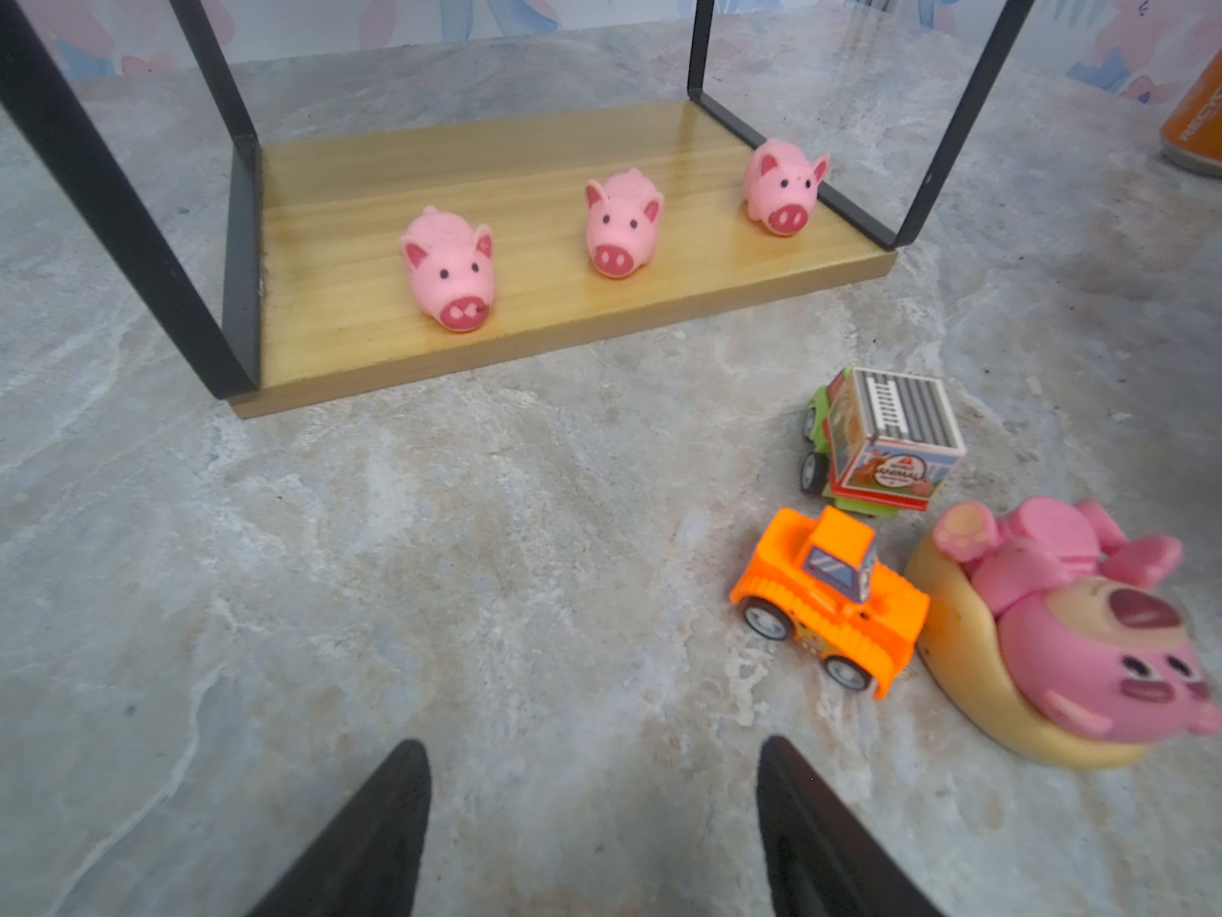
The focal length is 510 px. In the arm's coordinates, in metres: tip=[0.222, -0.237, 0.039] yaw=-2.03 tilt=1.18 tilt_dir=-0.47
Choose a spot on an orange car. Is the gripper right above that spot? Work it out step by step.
Orange car: at (816, 587)
Spot straight below the gripper: (587, 801)
Gap right in the picture ≈ 0.057 m
Gap up in the picture ≈ 0.038 m
Picture right, in the arm's axes = (cos(yaw), sin(yaw)) = (cos(-2.03), sin(-2.03)) = (-0.443, -0.896)
Picture up, in the arm's axes = (-sin(yaw), cos(yaw)) = (0.896, -0.443)
Move = gap right × picture right + gap up × picture up = 0.057 × (-0.443, -0.896) + 0.038 × (0.896, -0.443) = (0.009, -0.068) m
New position = tip + move = (0.222, -0.237) + (0.009, -0.068) = (0.231, -0.305) m
Distance to move = √(0.009² + (-0.068)²) = 0.069 m
Lined up (within 0.02 m)? 0.069 ≥ 0.02, so no
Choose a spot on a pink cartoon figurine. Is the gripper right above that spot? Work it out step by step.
Pink cartoon figurine: at (781, 179)
Spot straight below the gripper: (587, 801)
Gap right in the picture ≈ 0.089 m
Gap up in the picture ≈ 0.222 m
Picture right, in the arm's axes = (cos(yaw), sin(yaw)) = (cos(-2.03), sin(-2.03)) = (-0.443, -0.896)
Picture up, in the arm's axes = (-sin(yaw), cos(yaw)) = (0.896, -0.443)
Move = gap right × picture right + gap up × picture up = 0.089 × (-0.443, -0.896) + 0.222 × (0.896, -0.443) = (0.159, -0.178) m
New position = tip + move = (0.222, -0.237) + (0.159, -0.178) = (0.381, -0.415) m
Distance to move = √(0.159² + (-0.178)²) = 0.239 m
Lined up (within 0.02 m)? 0.239 ≥ 0.02, so no
